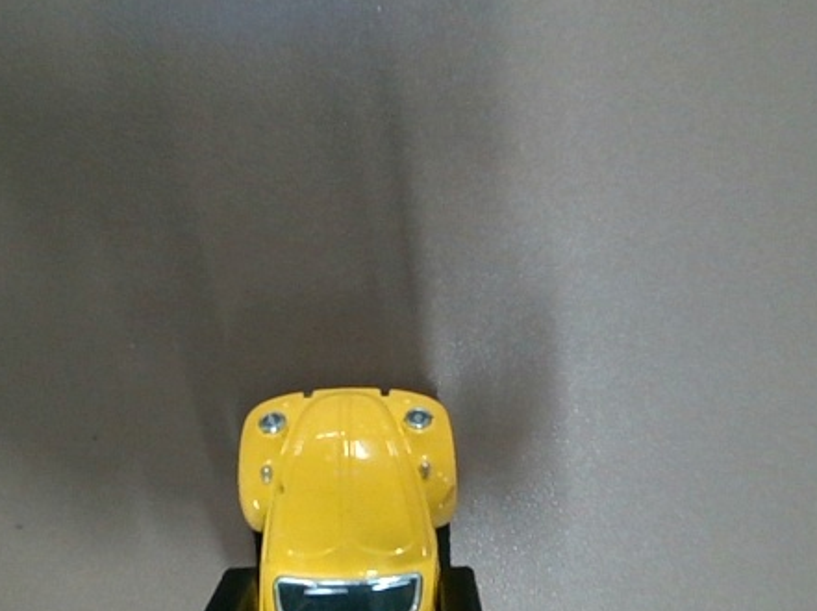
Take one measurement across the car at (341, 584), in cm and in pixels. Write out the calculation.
True size ≈ 3.2 cm
Opposite edges: (258, 584), (438, 584)
Size in pixels = 438 - 258 = 180 px
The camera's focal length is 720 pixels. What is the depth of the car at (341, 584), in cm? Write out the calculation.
Distance = focal length * true size / size in pixels = 720 * 3.2 / 180 = 12.8 cm
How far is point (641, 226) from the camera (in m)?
0.157
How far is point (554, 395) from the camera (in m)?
0.163
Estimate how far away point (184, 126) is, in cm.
15.2
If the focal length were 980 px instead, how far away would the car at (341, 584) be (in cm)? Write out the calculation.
Distance = focal length * true size / size in pixels = 980 * 3.2 / 180 = 17.4 cm
